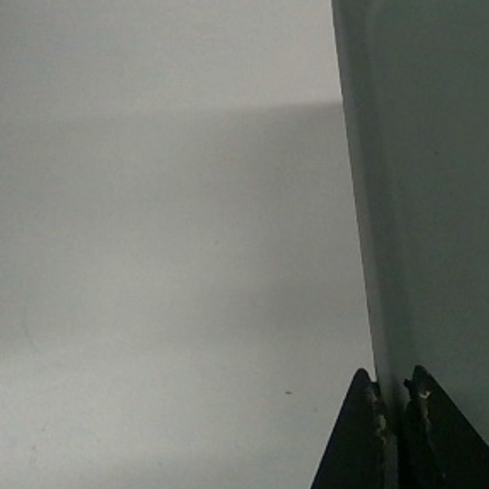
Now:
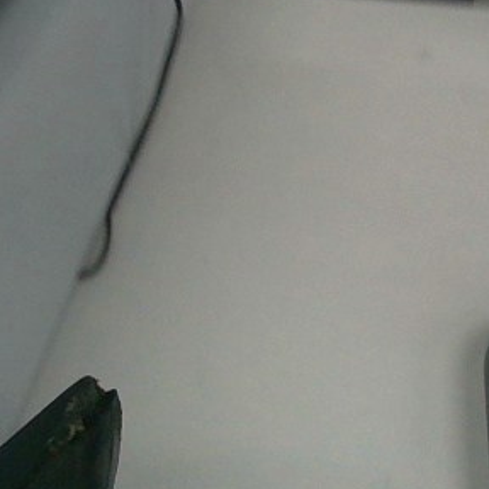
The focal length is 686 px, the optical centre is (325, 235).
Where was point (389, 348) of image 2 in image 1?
[306, 11]
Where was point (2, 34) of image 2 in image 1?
out of view
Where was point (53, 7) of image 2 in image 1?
out of view
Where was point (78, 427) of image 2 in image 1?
on the gripper
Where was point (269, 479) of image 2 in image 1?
[212, 138]
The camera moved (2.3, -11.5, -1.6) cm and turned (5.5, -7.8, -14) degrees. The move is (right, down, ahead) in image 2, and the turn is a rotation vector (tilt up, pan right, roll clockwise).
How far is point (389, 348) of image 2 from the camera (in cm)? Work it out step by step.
Match in image 1: (306, 11)
Lens distortion: small
With the camera's turn undone = (306, 11) rotated by (-5.5, 7.8, 14) degrees = (444, 93)
Parallax in y = 93 - 348 = -255 px
Pixels from centre = 93 - 235 = -142 px
Depth = (focal length * move down - pixels from centre * move ahead) / parallax = (686 * (-11.5) - (-142) * (-1.6)) / (-255) = (-7889 - 227.2) / (-255) = -8116.2 / (-255) = 31.8 cm
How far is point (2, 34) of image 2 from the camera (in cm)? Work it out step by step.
Match in image 1: out of view, so can't triangulate
Depth ≈ 27.2 cm
